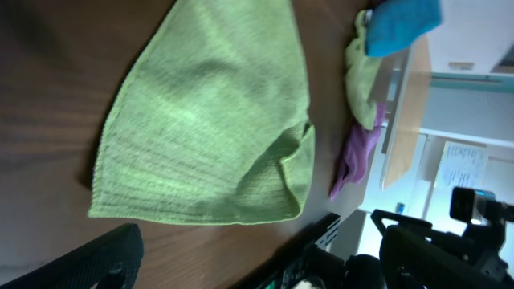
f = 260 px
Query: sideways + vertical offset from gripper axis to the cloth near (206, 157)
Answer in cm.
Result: left 5.1 cm, down 5.0 cm
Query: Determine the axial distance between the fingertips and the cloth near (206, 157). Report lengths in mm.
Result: 150 mm
